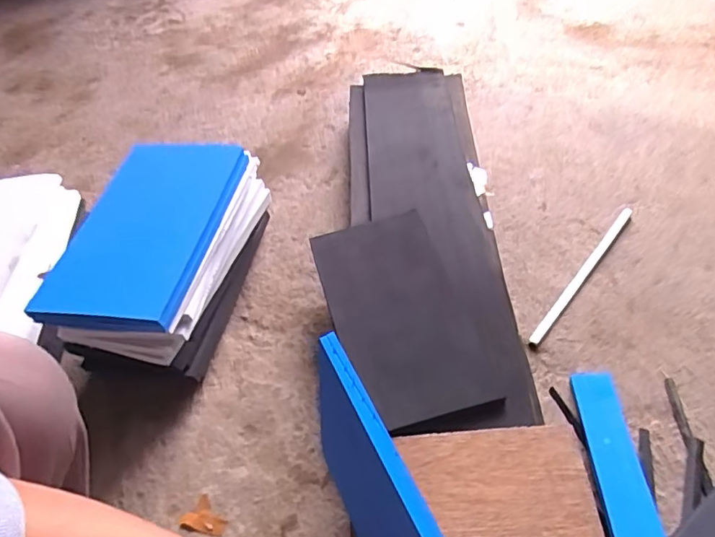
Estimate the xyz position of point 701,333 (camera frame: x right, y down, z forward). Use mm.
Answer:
(429, 80, 653)

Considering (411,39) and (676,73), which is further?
(411,39)

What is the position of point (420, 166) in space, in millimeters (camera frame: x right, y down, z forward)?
(94, -153, 788)

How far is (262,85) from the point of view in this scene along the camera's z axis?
111.1cm

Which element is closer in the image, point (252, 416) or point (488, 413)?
point (488, 413)

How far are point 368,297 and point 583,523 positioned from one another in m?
0.322

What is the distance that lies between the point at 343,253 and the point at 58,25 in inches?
48.47

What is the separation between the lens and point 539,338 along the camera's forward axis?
25.97 inches

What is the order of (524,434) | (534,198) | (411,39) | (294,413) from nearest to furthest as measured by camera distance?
(524,434) → (294,413) → (534,198) → (411,39)

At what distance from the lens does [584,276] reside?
28.31 inches

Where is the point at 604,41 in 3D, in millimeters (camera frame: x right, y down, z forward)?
(538, -495, 1140)

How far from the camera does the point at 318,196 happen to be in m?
0.868

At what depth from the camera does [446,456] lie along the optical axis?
1.708 ft

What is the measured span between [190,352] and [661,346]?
0.568 meters

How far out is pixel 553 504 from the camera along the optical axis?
47.9 cm

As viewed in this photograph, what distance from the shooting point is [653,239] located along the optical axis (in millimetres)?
751

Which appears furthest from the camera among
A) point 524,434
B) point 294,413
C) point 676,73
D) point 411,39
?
point 411,39

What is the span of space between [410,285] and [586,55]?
0.772 meters

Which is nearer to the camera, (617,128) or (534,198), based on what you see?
(534,198)

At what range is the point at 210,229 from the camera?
0.628 m

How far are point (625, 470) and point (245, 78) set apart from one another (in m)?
0.996

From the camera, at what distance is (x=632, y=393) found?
0.606 metres

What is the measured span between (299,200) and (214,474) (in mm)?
444
